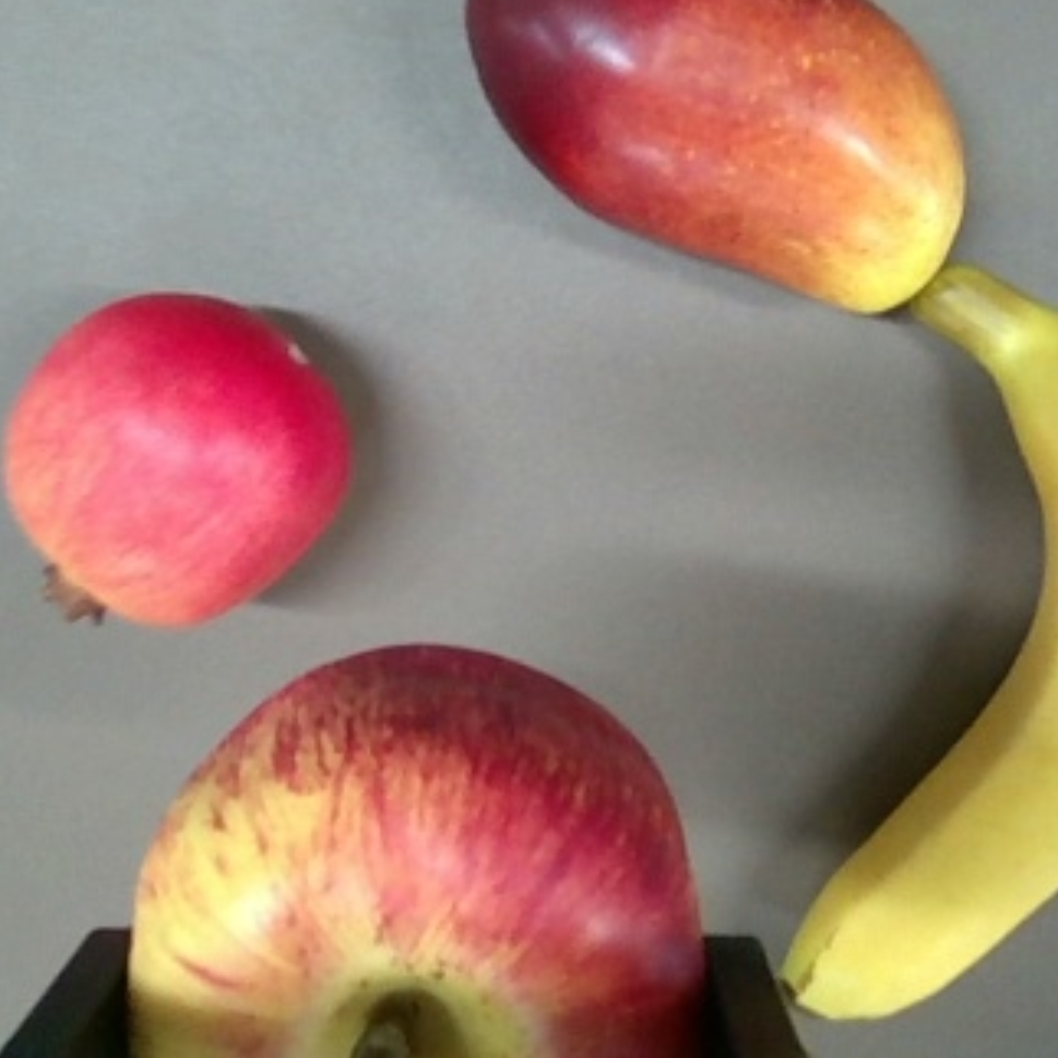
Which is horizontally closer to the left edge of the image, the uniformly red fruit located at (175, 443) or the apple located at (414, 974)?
The uniformly red fruit
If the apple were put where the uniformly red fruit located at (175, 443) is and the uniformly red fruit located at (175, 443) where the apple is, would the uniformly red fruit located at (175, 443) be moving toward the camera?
Yes
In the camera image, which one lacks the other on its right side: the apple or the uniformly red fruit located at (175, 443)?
The apple
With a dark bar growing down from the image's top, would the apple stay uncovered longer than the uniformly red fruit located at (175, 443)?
Yes
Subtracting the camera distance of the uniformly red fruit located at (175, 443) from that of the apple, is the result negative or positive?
Negative
